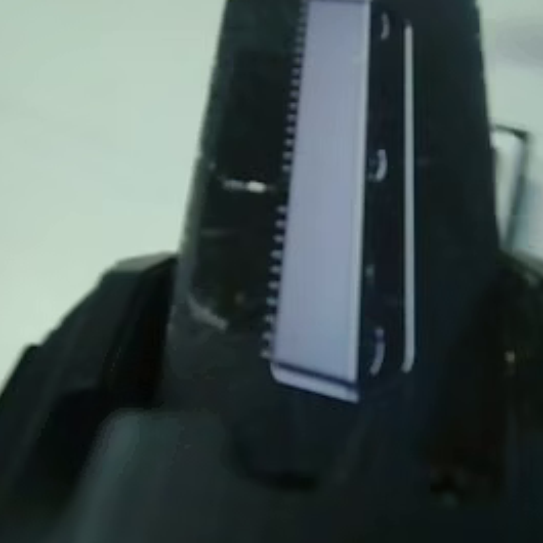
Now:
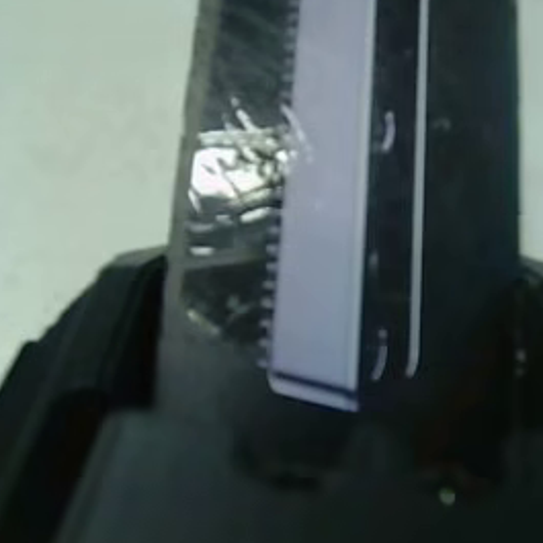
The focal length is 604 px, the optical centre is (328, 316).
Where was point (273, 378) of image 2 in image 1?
moved
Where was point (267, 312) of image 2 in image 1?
moved
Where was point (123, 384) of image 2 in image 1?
on the gripper
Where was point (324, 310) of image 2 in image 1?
moved
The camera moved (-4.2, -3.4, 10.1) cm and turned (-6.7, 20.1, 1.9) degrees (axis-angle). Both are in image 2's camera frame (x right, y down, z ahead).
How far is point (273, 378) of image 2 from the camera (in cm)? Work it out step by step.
In image 1: it moved, so can't triangulate
Estimated depth ≈ 8.8 cm
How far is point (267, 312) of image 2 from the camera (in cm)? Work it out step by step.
In image 1: it moved, so can't triangulate
Estimated depth ≈ 9.1 cm
